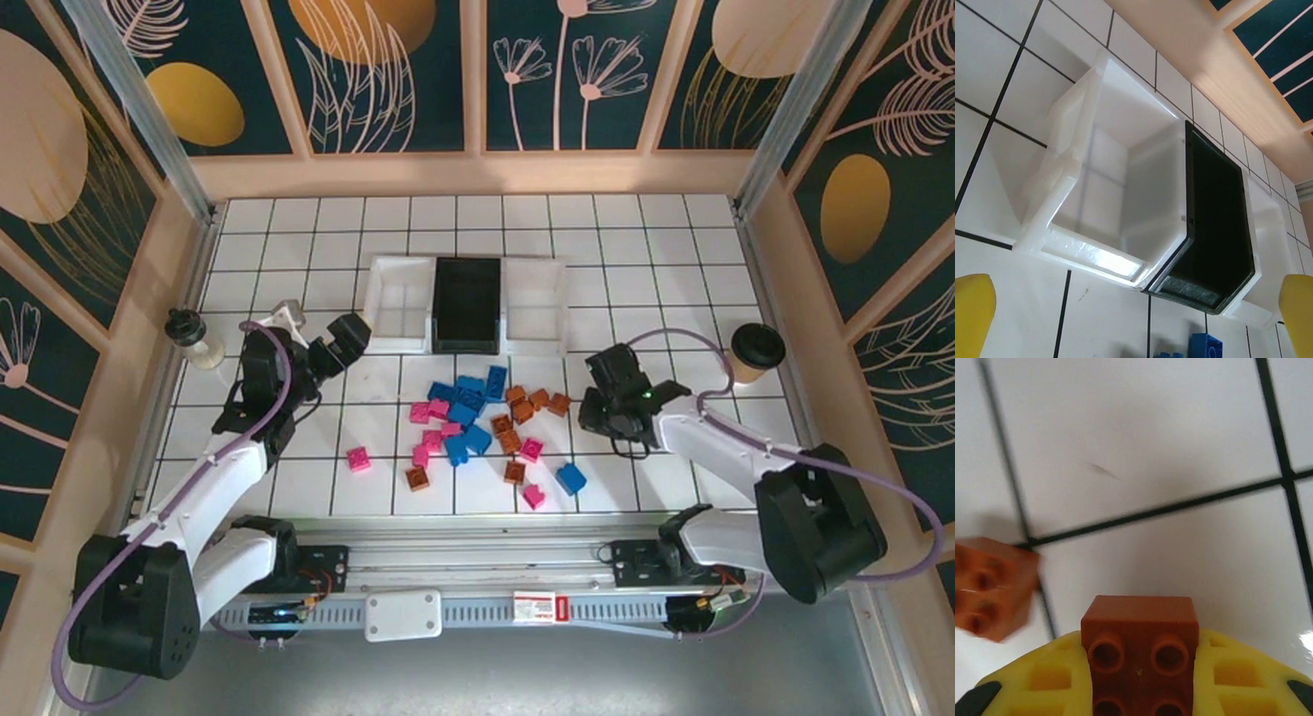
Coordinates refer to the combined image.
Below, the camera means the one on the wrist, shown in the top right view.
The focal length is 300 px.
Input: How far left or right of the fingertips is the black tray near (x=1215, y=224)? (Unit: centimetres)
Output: 10.3 cm to the right
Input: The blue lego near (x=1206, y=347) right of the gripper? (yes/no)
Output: Yes
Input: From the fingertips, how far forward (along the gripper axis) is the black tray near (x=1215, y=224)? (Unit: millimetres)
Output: 243 mm
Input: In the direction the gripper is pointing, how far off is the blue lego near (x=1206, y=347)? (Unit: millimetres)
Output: 133 mm
